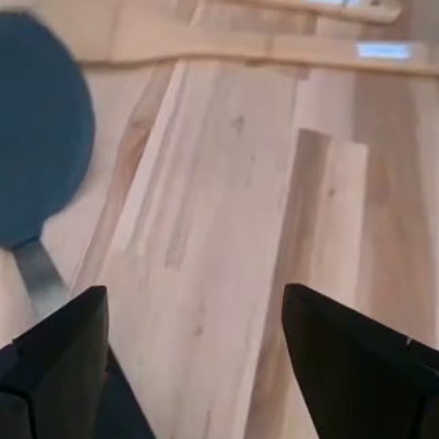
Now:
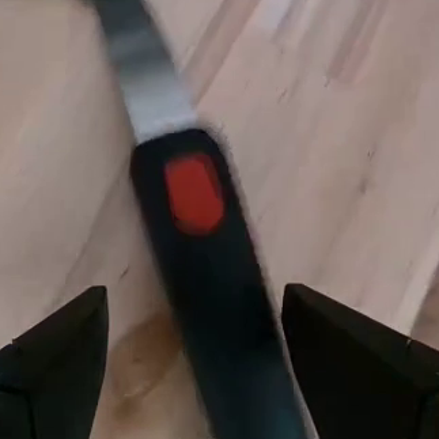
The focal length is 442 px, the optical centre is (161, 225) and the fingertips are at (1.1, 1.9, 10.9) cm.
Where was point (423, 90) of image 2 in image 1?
[225, 261]
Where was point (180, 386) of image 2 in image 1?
out of view
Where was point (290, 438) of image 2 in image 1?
out of view
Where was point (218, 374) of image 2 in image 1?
out of view
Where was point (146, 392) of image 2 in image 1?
out of view
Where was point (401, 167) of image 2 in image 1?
[221, 313]
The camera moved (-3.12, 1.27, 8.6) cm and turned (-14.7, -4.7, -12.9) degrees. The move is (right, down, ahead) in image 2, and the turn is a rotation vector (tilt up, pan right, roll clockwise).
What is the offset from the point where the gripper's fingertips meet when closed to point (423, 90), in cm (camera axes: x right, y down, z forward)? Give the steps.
Match in image 1: (225, 261)
Lens distortion: small
With the camera's turn undone = (225, 261) rotated by (14.7, 4.7, 12.9) degrees = (266, 165)
Shift in x = 266 - 423 = -157 px
Pixels from centre = 266 - 161 = 105 px
Depth = (focal length * move right - pixels from centre * move ahead) / shift = (442 * (-3.12) - 105 * 8.6) / (-157) = (-1379.04 - 903) / (-157) = -2282.04 / (-157) = 14.5 cm
Right of the camera = (x - centre x) * depth / focal length = (423 - 161) * 14.5 / 442 = 8.6 cm
Down from the camera = (y - centre y) * depth / focal length = (90 - 225) * 14.5 / 442 = -4.4 cm
Offset = (right, down, depth) - fingertips = (8.6, -4.4, 14.5) - (1.1, 1.9, 10.9) = (7.5, -6.3, 3.6) cm
If I closed now, would that point be between the fingertips? no
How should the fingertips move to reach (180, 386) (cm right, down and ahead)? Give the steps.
Match in image 1: out of view, so can't triangulate
Depth by eye ~ 12.1 cm
Right of the camera = (x - centre x) * depth / focal length = (180 - 161) * 12.1 / 442 = 0.5 cm
Down from the camera = (y - centre y) * depth / focal length = (386 - 225) * 12.1 / 442 = 4.4 cm
Offset = (right, down, depth) - fingertips = (0.5, 4.4, 12.1) - (1.1, 1.9, 10.9) = (-0.6, 2.5, 1.2) cm
If I closed now, would that point be between the fingertips? no
